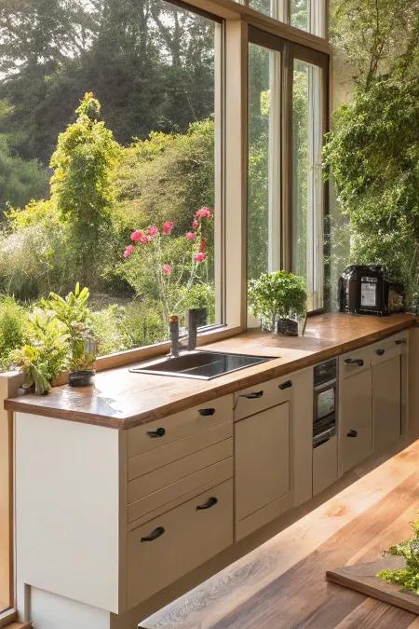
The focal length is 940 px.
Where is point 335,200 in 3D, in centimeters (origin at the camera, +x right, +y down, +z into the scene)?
(82, -76, 633)

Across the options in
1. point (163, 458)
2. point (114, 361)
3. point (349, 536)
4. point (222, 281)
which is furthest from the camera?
point (222, 281)

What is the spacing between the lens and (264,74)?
541 centimetres

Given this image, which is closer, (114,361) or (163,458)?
(163,458)

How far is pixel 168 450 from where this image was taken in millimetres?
3349

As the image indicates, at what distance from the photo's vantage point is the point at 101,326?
4.24 meters

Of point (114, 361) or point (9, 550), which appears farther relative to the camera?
point (114, 361)

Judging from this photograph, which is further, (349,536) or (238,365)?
(238,365)

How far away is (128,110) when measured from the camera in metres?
4.58

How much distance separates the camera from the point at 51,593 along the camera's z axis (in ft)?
10.9

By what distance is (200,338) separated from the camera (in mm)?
4751

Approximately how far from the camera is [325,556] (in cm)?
174

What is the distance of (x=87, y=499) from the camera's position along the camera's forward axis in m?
3.16

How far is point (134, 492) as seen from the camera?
3.18 metres

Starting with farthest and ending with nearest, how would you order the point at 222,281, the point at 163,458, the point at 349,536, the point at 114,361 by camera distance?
the point at 222,281 → the point at 114,361 → the point at 163,458 → the point at 349,536

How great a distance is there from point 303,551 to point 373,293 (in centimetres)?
423

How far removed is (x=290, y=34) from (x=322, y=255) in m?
1.47

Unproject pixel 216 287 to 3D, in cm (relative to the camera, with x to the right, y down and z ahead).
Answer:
(3, -15, 507)

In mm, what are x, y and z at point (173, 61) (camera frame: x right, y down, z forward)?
(-183, -1302, 4777)

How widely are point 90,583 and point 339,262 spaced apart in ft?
11.9

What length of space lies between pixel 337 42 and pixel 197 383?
10.7ft

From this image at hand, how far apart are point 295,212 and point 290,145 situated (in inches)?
18.1

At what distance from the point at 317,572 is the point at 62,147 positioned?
9.45ft
